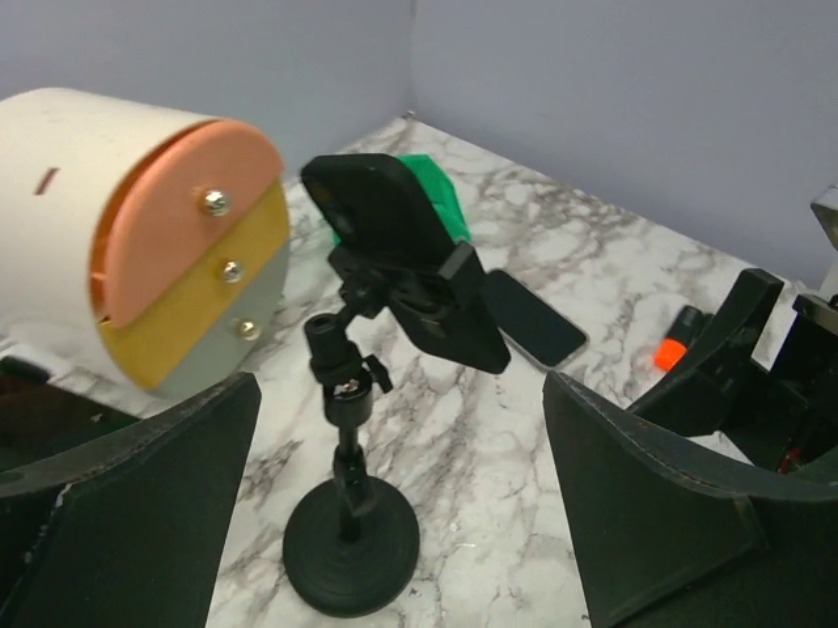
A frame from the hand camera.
- By the rule that equal-sized things look smaller with distance, which of two equal-sized objects at these positions would seem smallest, the dark phone at (371,196) or the black phone at (533,327)?
- the black phone
- Suppose the lens is sharp at the distance of the black phone at (533,327). Is the dark phone at (371,196) blurry from being in front of the focus or behind the focus?
- in front of the focus
- The arm nudges the black phone at (533,327) directly toward the dark phone at (371,196). In which image direction does the black phone at (533,327) move, left or right?
- left
